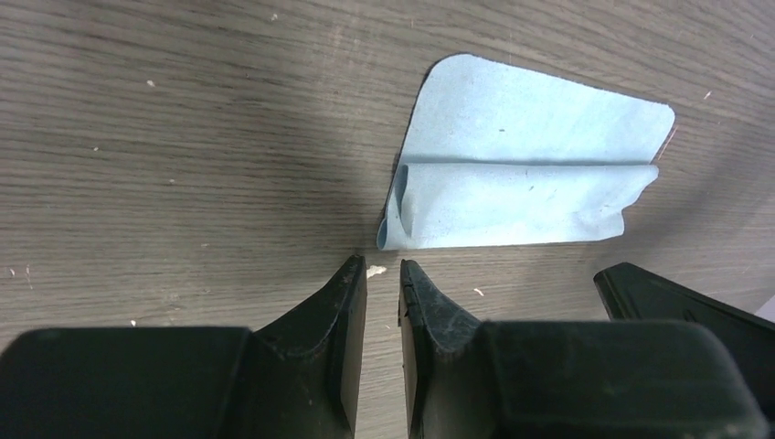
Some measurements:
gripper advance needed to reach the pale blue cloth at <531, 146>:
3.7 centimetres
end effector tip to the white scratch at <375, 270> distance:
0.8 centimetres
